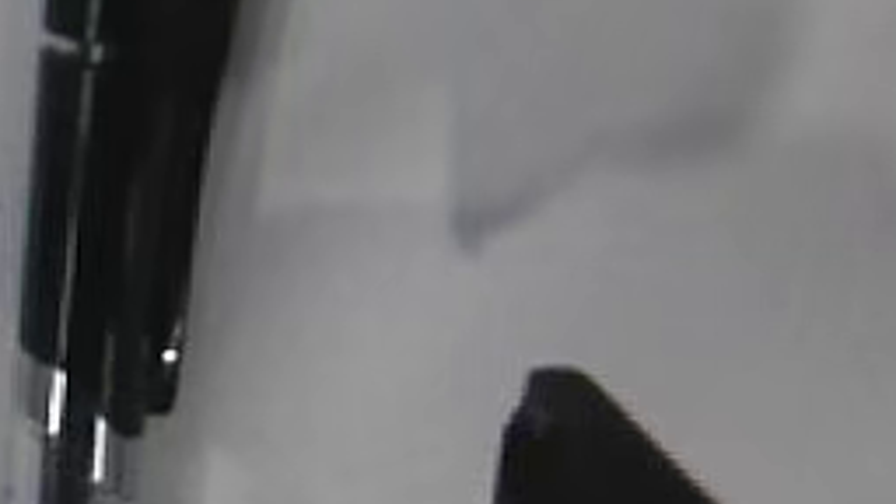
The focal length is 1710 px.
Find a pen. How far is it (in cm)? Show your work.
Pixel: (99, 169)
Edge pixels: (18, 342), (179, 355)
Apparent size = √((179 - 18)² + (355 - 342)²) = 162 px
True size ≈ 1.3 cm
Depth = focal length × true size / apparent size = 1710 × 1.3 / 162 = 13.7 cm
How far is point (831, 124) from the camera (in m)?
0.148
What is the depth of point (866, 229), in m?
0.150
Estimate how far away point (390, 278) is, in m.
0.149
